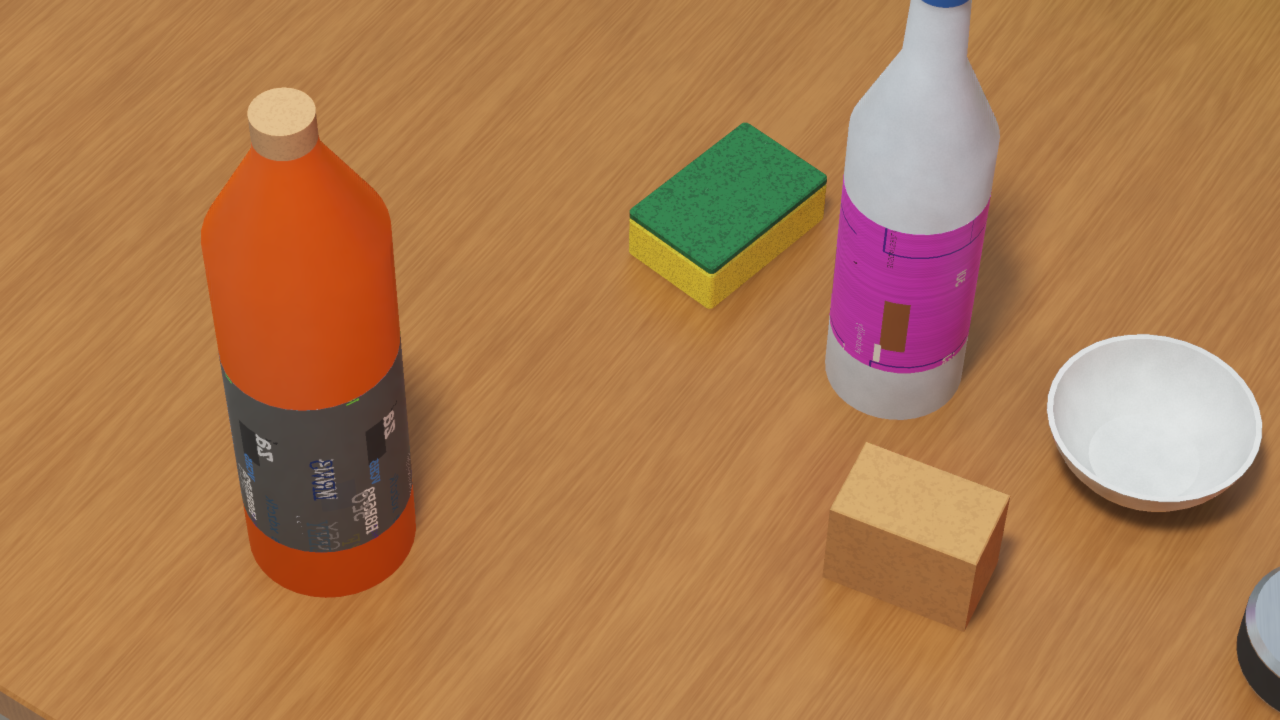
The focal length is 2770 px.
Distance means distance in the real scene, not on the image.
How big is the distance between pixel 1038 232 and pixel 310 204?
525 mm

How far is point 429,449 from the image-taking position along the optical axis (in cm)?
149.5

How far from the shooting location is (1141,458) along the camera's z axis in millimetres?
1493

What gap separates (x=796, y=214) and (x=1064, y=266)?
0.157 m

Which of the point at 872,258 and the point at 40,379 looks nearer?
the point at 872,258

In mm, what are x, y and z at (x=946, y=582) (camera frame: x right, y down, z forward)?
(155, 112, 1399)

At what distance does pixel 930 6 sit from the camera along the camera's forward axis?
4.303 ft

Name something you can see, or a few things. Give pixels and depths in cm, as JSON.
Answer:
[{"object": "bowl", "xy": [1153, 422], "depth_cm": 150.8}, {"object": "box", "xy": [915, 536], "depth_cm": 138.7}]

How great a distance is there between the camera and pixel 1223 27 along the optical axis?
171.5 centimetres

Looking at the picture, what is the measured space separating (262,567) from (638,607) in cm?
19.7

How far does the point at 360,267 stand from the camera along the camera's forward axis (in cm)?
126.1

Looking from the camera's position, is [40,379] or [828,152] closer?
[40,379]

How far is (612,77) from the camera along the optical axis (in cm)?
168.0

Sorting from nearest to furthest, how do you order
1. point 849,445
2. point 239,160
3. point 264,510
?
point 264,510 → point 849,445 → point 239,160

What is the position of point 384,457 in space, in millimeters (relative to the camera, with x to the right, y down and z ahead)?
(-126, 48, 1369)

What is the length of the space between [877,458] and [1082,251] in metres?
0.247

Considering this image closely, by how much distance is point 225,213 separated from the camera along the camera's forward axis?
4.120ft

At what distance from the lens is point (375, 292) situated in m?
1.279
